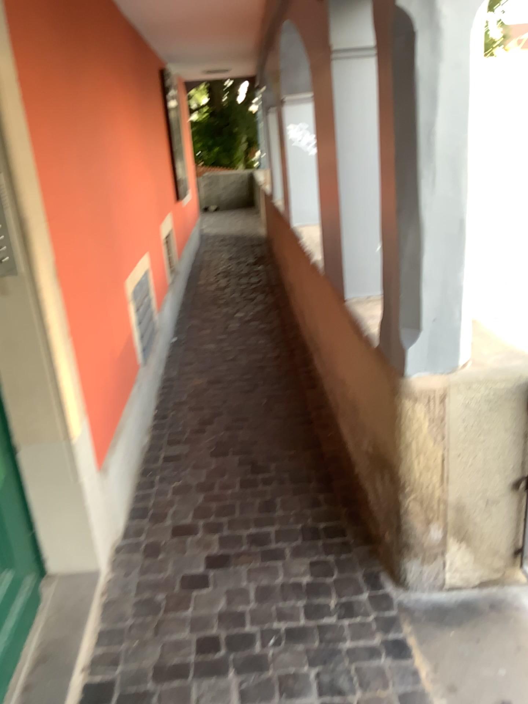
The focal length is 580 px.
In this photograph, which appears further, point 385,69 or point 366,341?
point 366,341

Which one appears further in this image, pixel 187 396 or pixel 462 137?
pixel 187 396

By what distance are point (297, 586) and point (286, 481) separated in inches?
25.1

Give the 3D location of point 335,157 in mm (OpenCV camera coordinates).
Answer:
(283, -777, 2346)

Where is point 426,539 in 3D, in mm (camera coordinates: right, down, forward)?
(507, 595, 1834)

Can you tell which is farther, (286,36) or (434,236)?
(286,36)

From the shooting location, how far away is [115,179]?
3.04 metres

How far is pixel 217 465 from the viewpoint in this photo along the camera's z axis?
271cm

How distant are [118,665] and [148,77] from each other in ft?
14.4

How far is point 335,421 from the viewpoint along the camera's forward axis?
275 cm

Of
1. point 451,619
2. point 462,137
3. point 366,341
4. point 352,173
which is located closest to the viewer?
point 462,137

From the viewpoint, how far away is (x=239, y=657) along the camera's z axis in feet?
5.59

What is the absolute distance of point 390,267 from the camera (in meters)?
1.61

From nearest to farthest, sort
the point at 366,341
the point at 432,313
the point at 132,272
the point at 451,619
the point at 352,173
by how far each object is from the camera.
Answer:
the point at 432,313 < the point at 451,619 < the point at 366,341 < the point at 352,173 < the point at 132,272

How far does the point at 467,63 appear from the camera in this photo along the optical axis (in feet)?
4.67

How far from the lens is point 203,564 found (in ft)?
6.87

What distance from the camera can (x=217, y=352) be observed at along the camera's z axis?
4098 millimetres

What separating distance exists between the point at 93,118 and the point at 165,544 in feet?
6.18

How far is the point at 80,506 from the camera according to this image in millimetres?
1953

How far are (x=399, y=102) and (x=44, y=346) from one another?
121cm

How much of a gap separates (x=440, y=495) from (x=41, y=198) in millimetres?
1507

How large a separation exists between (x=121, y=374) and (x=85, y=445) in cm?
83

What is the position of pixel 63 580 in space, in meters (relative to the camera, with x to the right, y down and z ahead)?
(-0.69, 0.79, 2.00)
